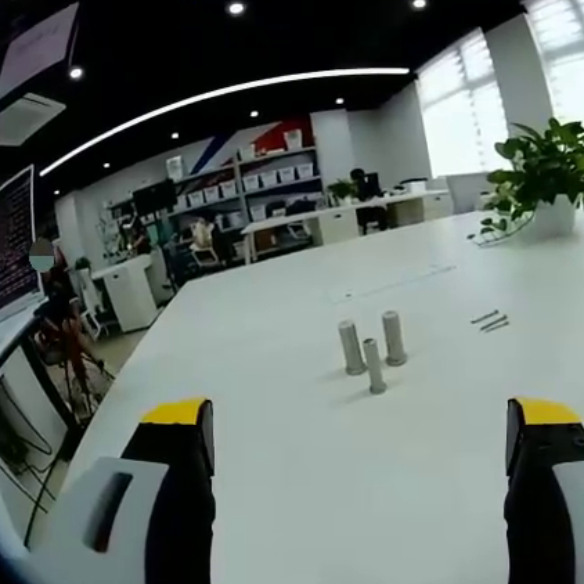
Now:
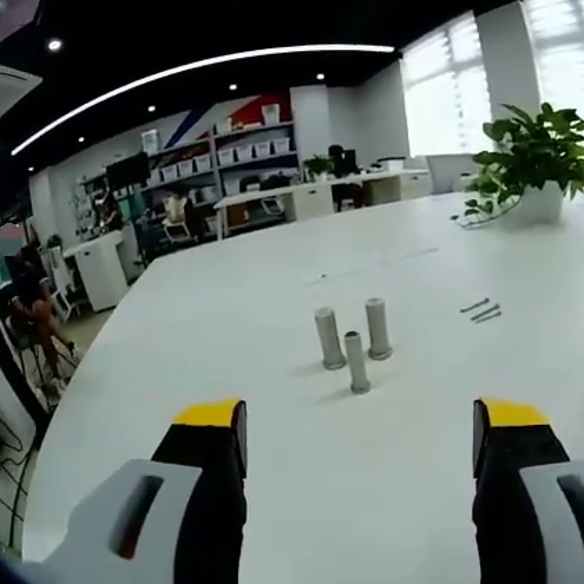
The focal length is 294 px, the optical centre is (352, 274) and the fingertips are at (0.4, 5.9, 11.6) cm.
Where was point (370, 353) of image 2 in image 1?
[387, 360]
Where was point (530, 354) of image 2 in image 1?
[535, 359]
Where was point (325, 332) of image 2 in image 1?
[347, 342]
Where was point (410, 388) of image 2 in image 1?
[422, 389]
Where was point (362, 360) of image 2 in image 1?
[379, 365]
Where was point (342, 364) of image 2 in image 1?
[362, 370]
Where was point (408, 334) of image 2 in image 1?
[424, 343]
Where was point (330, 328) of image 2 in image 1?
[351, 338]
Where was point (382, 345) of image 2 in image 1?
[398, 352]
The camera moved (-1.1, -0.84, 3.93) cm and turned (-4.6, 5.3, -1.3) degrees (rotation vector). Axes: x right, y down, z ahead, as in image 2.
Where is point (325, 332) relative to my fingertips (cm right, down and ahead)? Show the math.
In image 1: (347, 342)
Lens distortion: too large to triangulate
Depth ≈ 28.3 cm
Right of the camera = (x - centre x) * depth / focal length = (325 - 352) * 28.3 / 294 = -2.6 cm
Down from the camera = (y - centre y) * depth / focal length = (332 - 274) * 28.3 / 294 = 5.6 cm
Offset = (right, down, depth) - fingertips = (-2.6, 5.6, 28.3) - (0.4, 5.9, 11.6) = (-3.0, -0.3, 16.7) cm
Between the fingers? no
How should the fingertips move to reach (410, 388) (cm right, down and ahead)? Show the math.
In image 1: (422, 389)
Lens distortion: too large to triangulate
Depth ≈ 25.7 cm
Right of the camera ≈ 5.4 cm
Down from the camera ≈ 10.7 cm
Offset = (right, down, depth) - fingertips = (5.4, 10.7, 25.7) - (0.4, 5.9, 11.6) = (5.0, 4.8, 14.1) cm
Between the fingers? no
